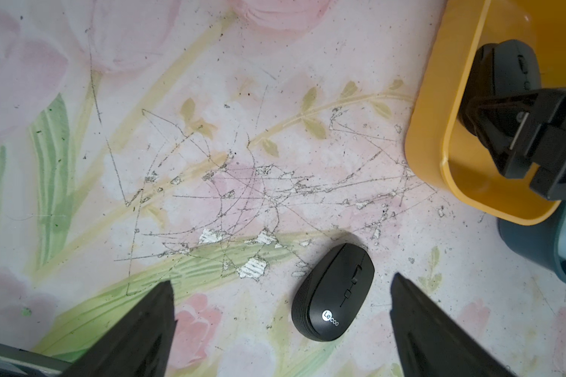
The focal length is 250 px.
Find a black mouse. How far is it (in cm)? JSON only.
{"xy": [332, 290], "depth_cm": 23.9}
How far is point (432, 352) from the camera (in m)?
0.07
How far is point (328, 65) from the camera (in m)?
0.25
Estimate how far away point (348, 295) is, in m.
0.24
